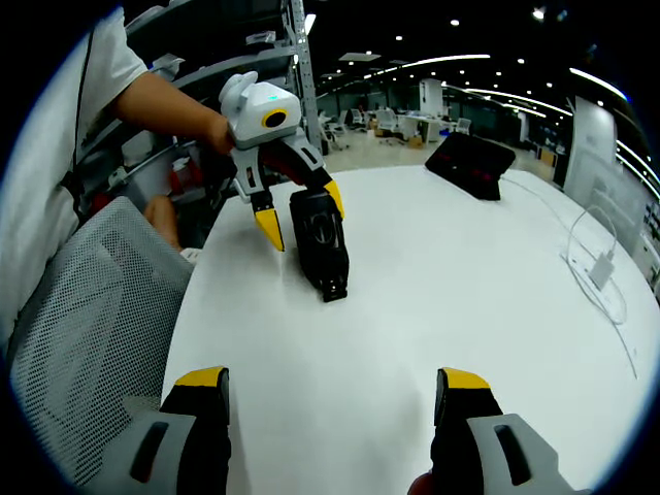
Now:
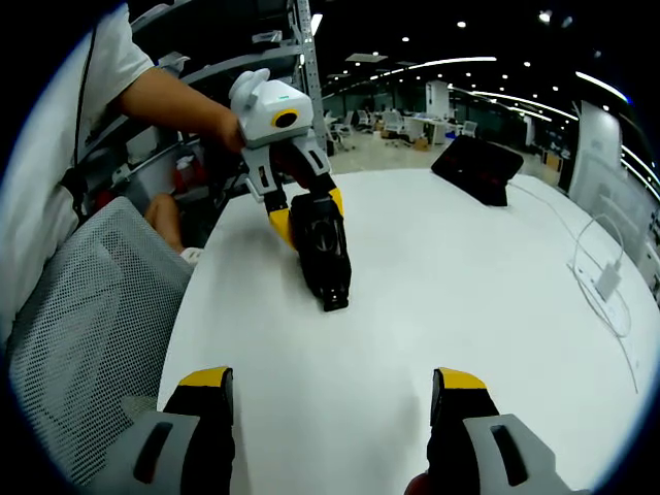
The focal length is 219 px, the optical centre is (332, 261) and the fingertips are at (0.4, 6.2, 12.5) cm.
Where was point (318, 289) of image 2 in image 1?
[317, 280]
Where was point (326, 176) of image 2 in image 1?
[321, 171]
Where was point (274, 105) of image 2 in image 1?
[264, 106]
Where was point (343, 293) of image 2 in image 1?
[342, 284]
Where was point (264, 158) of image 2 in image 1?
[253, 159]
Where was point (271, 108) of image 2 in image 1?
[261, 109]
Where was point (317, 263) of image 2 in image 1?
[316, 255]
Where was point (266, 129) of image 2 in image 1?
[256, 129]
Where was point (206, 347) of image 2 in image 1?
[206, 345]
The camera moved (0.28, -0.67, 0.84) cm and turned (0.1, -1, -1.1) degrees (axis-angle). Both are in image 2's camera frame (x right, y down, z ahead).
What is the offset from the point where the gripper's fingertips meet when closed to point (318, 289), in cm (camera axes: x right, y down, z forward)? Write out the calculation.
Match in image 1: (317, 280)
Lens distortion: small
Corrected for the turn = (317, 280) rotated by (-0.1, 1, 1.1) degrees = (320, 280)
Disparity in y = 280 - 289 = -9 px, too small to triangulate
Depth ≈ 20.7 cm
Right of the camera = (x - centre x) · depth / focal length = (318 - 332) · 20.7 / 219 = -1.3 cm
Down from the camera = (y - centre y) · depth / focal length = (289 - 261) · 20.7 / 219 = 2.6 cm
Offset = (right, down, depth) - fingertips = (-1.3, 2.6, 20.7) - (0.4, 6.2, 12.5) = (-1.7, -3.6, 8.2) cm
Is that point where the fingertips would close? no
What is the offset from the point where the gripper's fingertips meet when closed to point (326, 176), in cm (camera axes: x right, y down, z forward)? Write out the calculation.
Match in image 1: (321, 171)
Lens distortion: small
Corrected for the turn = (321, 171) rotated by (-0.1, 1, 1.1) degrees = (327, 171)
Disparity in y = 171 - 176 = -5 px, too small to triangulate
Depth ≈ 24.0 cm
Right of the camera ≈ -0.7 cm
Down from the camera ≈ -9.9 cm
Offset = (right, down, depth) - fingertips = (-0.7, -9.9, 24.0) - (0.4, 6.2, 12.5) = (-1.1, -16.1, 11.5) cm
Is that point where the fingertips would close? no
